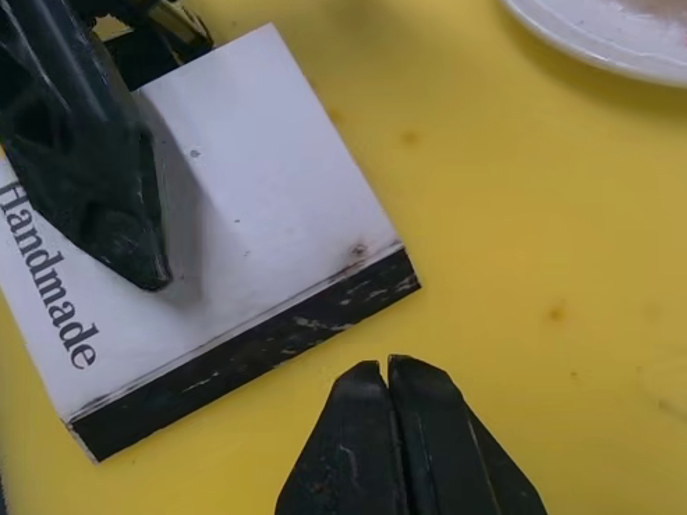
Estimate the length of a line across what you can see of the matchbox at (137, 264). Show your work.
True size ≈ 8.2 cm
Endpoints: (17, 325), (351, 157)
Apparent size = sqrt((351 - 17)^2 + (325 - 157)^2) = 374 px
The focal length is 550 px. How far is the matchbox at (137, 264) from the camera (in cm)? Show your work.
Distance from the camera = focal length * true size / apparent size = 550 * 8.2 / 374 = 12.1 cm
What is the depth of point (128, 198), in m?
0.098
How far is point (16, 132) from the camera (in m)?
0.100
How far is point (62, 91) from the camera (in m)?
0.095
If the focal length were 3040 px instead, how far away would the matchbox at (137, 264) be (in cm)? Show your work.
Distance from the camera = focal length * true size / apparent size = 3040 * 8.2 / 374 = 66.7 cm
